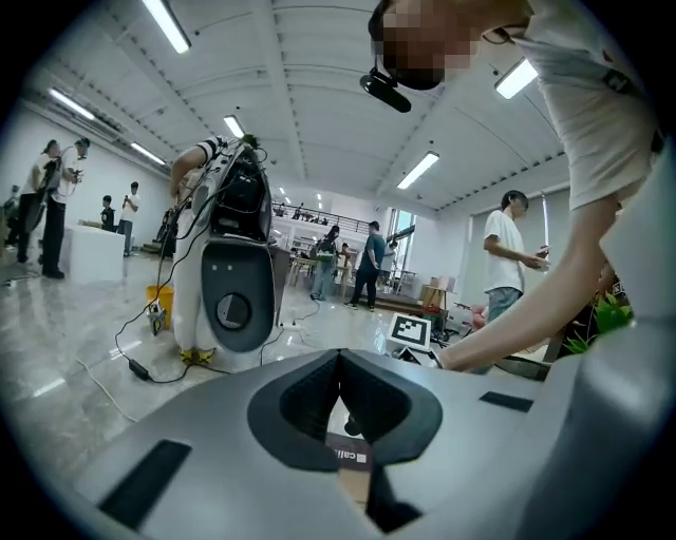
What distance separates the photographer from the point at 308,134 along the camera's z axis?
7.408ft

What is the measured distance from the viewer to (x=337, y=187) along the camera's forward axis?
12.324 feet

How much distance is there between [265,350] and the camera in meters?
1.05

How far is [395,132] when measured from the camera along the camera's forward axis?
1864 mm

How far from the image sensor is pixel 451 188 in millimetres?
2749

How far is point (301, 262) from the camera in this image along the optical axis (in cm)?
341.4

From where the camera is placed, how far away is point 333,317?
2.18 meters

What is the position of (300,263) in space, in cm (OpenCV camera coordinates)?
(-78.3, -12.7, 353.8)

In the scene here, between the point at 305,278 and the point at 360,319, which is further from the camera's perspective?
the point at 305,278

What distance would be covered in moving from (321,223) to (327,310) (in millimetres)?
3176

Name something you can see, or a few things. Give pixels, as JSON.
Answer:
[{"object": "yellow bucket", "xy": [163, 299]}, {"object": "white machine", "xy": [230, 295]}]

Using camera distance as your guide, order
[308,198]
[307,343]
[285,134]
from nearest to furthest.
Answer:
1. [307,343]
2. [285,134]
3. [308,198]

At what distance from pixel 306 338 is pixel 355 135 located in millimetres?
2981

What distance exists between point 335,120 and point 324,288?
2.86 meters

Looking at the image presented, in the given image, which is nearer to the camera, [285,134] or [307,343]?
[307,343]

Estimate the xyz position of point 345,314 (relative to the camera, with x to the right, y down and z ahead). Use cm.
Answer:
(16.6, 71.9, 241.1)

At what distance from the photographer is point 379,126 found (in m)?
1.82

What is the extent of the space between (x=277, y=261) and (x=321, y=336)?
888 millimetres
